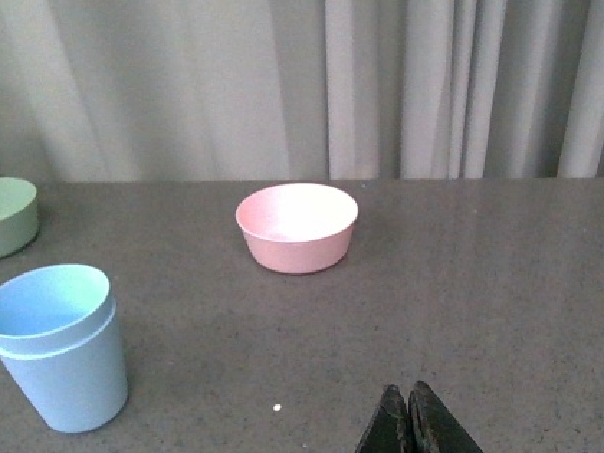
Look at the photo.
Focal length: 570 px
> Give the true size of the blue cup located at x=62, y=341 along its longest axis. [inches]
4.5 inches
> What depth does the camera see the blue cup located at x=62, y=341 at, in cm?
34.6 centimetres
